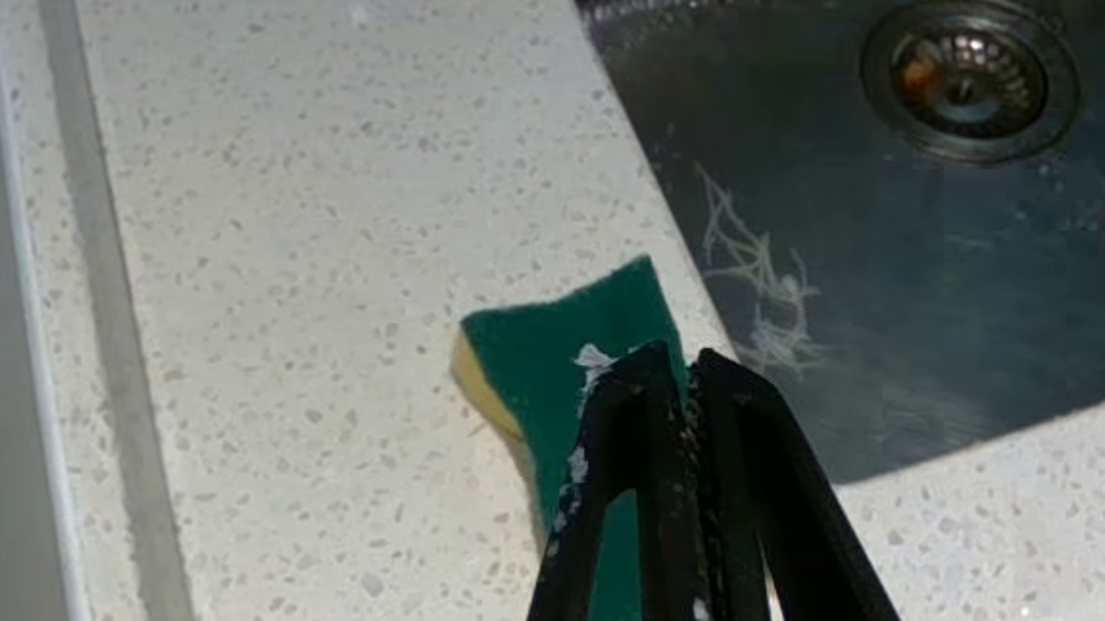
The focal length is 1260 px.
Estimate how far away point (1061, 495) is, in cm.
31.0
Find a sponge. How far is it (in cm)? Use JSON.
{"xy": [537, 350], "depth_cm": 31.7}
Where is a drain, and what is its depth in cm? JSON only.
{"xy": [971, 77], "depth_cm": 65.5}
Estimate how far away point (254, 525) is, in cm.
30.8
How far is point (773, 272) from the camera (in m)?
0.602
